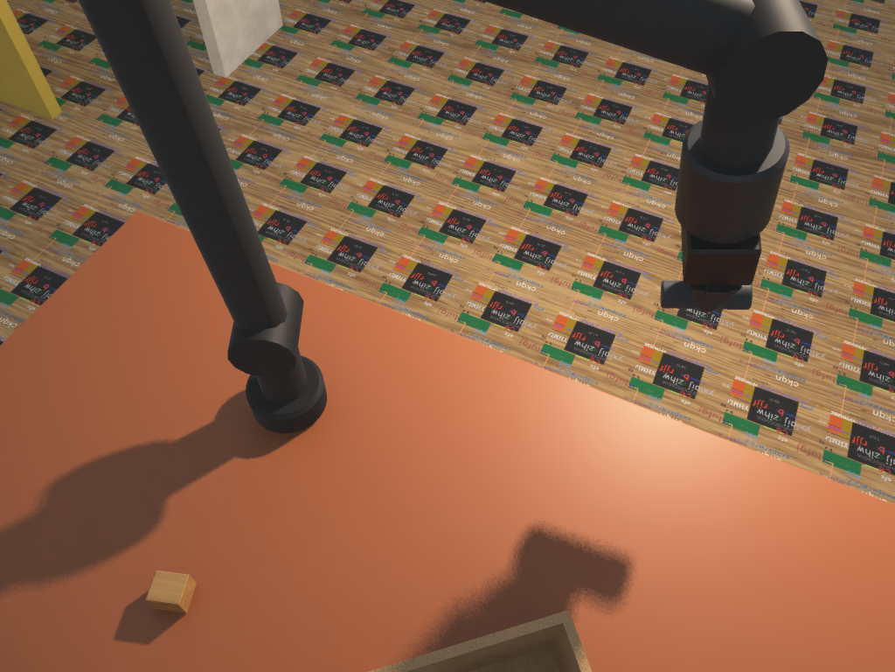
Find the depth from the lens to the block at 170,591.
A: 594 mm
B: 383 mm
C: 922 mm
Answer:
A
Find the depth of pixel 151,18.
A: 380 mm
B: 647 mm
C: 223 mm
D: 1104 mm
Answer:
A
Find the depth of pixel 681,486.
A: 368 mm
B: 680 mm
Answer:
B
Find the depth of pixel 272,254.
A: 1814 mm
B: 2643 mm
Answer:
A
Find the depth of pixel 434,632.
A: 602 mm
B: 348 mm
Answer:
A
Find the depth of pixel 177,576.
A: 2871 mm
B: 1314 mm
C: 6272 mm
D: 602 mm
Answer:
D
